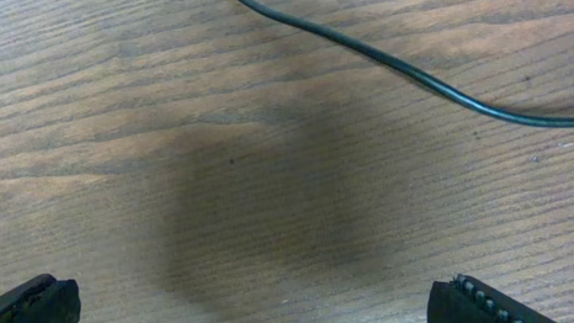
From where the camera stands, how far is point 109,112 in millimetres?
214

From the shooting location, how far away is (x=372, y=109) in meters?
0.202

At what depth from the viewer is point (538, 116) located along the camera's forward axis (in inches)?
7.60

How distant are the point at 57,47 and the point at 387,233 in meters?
0.215

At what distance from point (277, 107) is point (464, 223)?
10.3 centimetres

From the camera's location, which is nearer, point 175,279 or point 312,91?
point 175,279

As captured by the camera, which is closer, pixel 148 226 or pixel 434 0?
pixel 148 226

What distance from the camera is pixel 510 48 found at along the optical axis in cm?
20.4

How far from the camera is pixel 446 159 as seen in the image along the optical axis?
19.2cm

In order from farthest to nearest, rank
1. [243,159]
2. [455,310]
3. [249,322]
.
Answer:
[243,159], [249,322], [455,310]

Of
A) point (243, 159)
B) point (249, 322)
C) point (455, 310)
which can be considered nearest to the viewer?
point (455, 310)

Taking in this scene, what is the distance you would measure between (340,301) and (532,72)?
0.467 ft

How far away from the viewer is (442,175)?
190 mm

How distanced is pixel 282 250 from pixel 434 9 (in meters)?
0.147

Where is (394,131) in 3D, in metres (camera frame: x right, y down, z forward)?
(0.052, -0.015, 0.198)

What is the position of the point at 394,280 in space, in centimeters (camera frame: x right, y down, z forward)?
(4.7, 5.2, 17.9)

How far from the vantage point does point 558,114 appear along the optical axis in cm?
19.4

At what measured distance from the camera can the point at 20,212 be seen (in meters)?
0.203

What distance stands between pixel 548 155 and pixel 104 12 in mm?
249

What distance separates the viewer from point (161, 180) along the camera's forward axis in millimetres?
201

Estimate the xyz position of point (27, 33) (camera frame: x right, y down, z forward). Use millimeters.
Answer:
(-162, -79, 235)

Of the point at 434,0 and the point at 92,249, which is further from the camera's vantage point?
the point at 434,0
